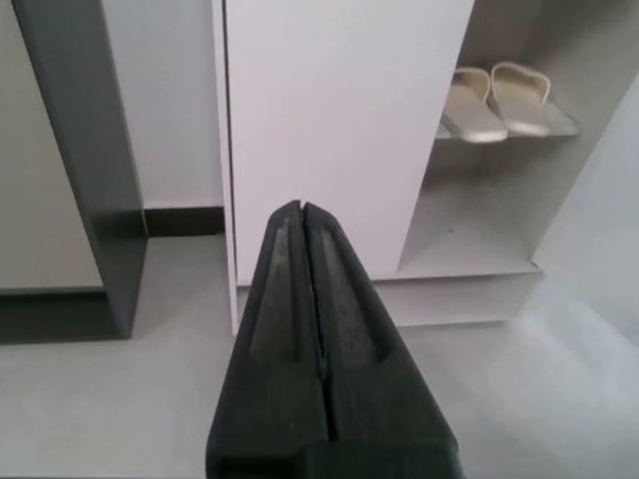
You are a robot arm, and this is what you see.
Input: does the surface at [175, 323] sit closer to the lens than the surface at [244, 163] does
Yes or no?
Output: No
Input: How much deeper does the surface at [206, 189] sit in the image than the surface at [168, 65]? (in inches)
Output: Approximately 7.2 in
Input: For this image, is the camera closer to the surface at [378, 0] or not, when compared with the surface at [201, 345]? Yes or no?
Output: Yes
Input: For this image, determine the depth of the surface at [632, 365]. (in inches)
Output: Approximately 34.9 in
